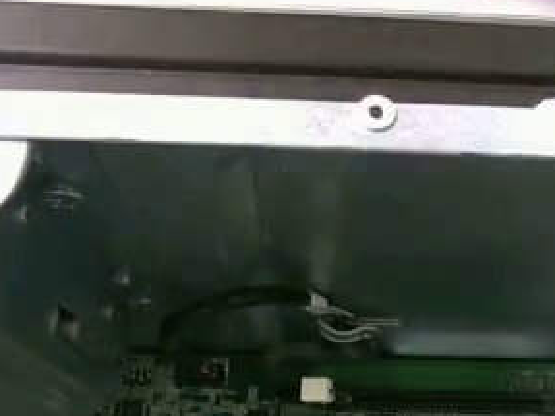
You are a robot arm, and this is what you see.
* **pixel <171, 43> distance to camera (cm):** 10
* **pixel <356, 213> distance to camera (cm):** 15
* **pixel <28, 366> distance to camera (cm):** 14
